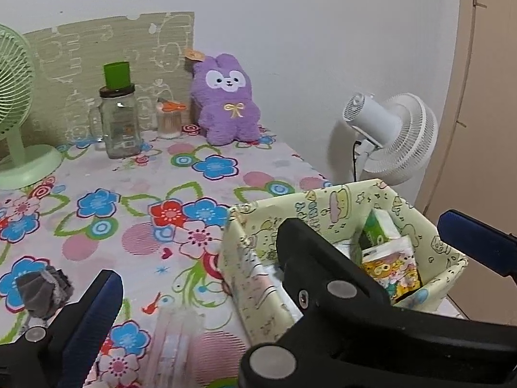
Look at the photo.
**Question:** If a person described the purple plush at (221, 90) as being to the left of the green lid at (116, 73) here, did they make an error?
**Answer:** yes

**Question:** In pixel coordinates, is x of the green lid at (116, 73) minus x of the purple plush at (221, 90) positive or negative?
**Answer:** negative

